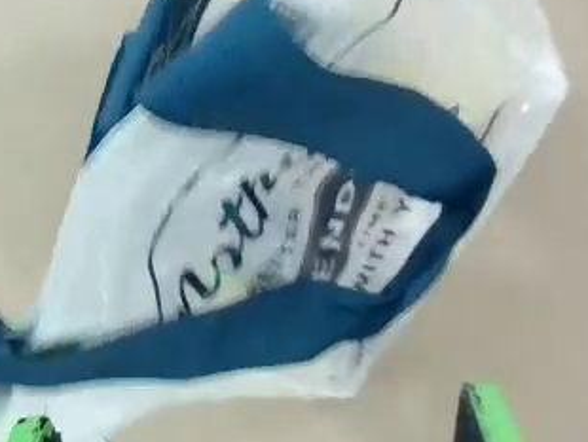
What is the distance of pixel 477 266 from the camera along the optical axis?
40.8 cm

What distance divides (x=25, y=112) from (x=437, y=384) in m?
0.389

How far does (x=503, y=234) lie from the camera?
0.400m

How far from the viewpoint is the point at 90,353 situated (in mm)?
199

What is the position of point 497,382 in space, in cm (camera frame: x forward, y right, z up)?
(41.0, 12.9, -9.8)

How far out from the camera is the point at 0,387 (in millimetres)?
193

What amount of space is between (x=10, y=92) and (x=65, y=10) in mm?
91

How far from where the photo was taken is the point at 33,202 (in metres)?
0.551

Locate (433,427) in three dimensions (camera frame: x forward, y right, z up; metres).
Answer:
(0.431, 0.094, -0.133)

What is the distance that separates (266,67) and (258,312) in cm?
12.3

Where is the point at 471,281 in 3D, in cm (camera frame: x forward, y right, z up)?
(41.2, 10.9, -3.6)

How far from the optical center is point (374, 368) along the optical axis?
1.454ft

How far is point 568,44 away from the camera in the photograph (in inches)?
14.57

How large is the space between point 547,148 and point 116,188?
0.929 feet

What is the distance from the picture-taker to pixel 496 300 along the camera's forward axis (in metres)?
0.406

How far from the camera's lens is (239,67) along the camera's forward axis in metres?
0.153
